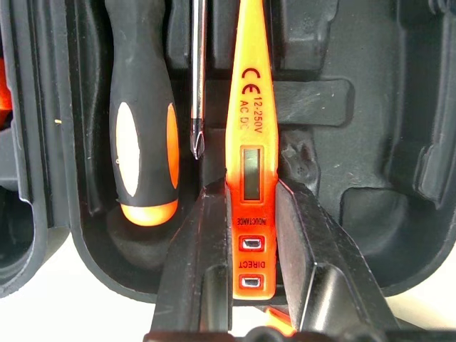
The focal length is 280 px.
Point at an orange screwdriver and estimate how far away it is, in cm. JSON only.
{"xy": [246, 142], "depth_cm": 8.8}
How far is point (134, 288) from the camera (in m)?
0.098
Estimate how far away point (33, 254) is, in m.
0.096
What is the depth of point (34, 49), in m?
0.086
